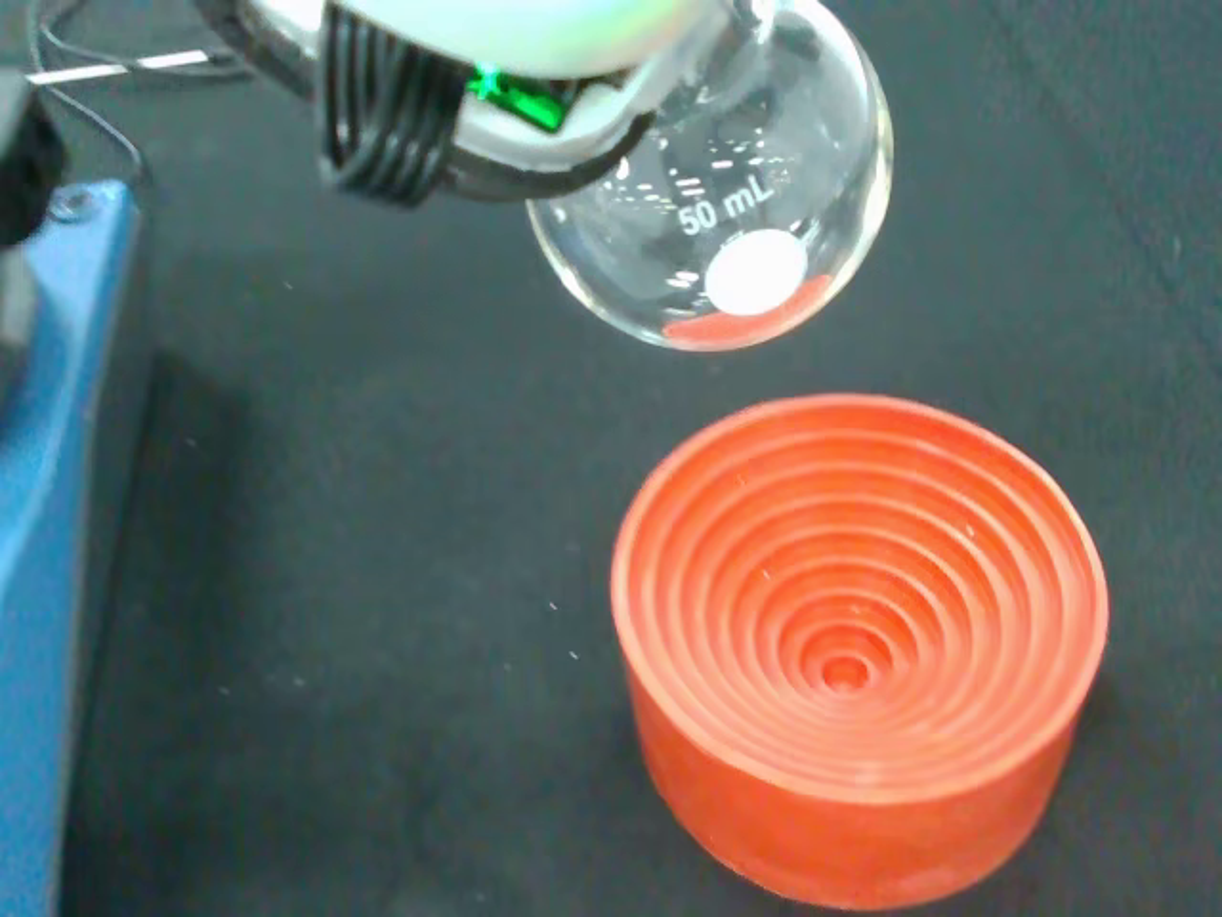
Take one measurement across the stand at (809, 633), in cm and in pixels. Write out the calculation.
Actual span: about 9.1 cm
Endpoints: (613, 561), (1072, 731)
Span in pixels = sqrt((1072 - 613)^2 + (731 - 561)^2) = 489 px
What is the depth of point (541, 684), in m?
0.282
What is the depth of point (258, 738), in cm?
27.9
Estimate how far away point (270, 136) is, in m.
0.451
